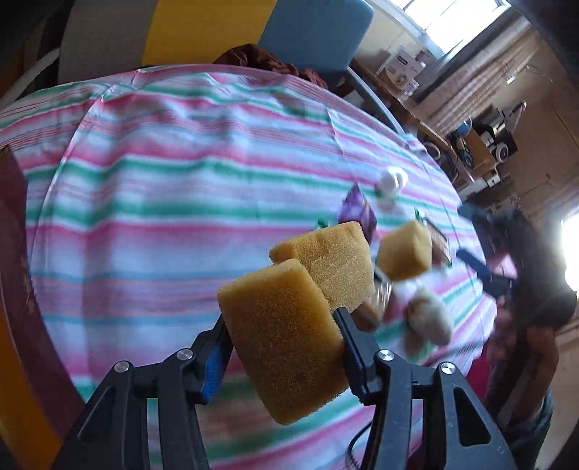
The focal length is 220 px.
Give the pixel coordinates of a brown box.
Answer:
(15, 253)

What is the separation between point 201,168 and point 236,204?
4.7cm

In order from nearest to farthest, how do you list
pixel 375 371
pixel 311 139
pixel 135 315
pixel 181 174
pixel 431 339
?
pixel 375 371 → pixel 135 315 → pixel 181 174 → pixel 431 339 → pixel 311 139

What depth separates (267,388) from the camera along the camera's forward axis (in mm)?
76

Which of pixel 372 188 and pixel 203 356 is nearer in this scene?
pixel 203 356

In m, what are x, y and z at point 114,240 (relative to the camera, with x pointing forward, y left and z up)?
(0.125, 0.121, 0.009)

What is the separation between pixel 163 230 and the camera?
0.148m

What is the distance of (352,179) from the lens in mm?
283

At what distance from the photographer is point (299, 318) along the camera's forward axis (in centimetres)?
8.1

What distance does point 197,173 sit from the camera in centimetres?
17.6

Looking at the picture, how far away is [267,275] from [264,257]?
0.311 ft

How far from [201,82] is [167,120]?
0.096m

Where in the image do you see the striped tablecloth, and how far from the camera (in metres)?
(163, 217), 0.151 metres

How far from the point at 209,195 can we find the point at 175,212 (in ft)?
0.110

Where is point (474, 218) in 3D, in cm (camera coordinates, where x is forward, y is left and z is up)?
(16.3, -19.2, 3.5)

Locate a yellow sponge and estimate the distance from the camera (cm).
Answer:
(282,333), 7.9 cm

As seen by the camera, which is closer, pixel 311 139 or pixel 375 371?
pixel 375 371

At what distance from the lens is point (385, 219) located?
0.926 feet

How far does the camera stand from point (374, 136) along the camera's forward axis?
0.386 meters

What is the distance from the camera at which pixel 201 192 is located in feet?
0.566
